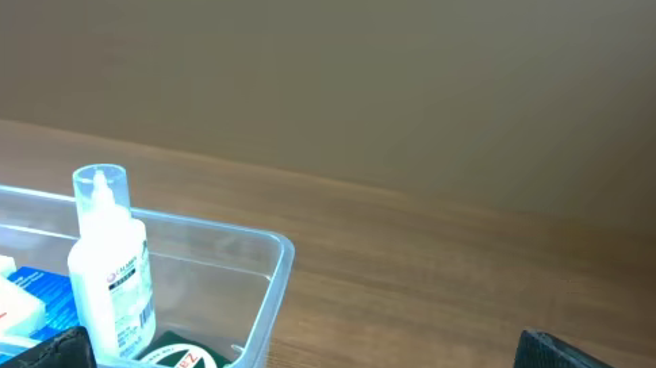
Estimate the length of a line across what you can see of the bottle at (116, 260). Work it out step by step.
Physical size ≈ 4.8 cm
Endpoints: (68, 266), (147, 257)
Apparent size = √((147 − 68)² + (266 − 257)²) = 80 px
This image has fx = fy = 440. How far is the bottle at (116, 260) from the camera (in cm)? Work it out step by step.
Distance from the camera = focal length × physical size ÷ apparent size = 440 × 4.8 ÷ 80 = 26.4 cm
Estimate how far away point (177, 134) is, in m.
0.653
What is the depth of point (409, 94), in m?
0.551
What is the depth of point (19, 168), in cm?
57.0
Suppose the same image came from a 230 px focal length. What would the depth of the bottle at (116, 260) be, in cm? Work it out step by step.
Distance from the camera = focal length × physical size ÷ apparent size = 230 × 4.8 ÷ 80 = 13.8 cm
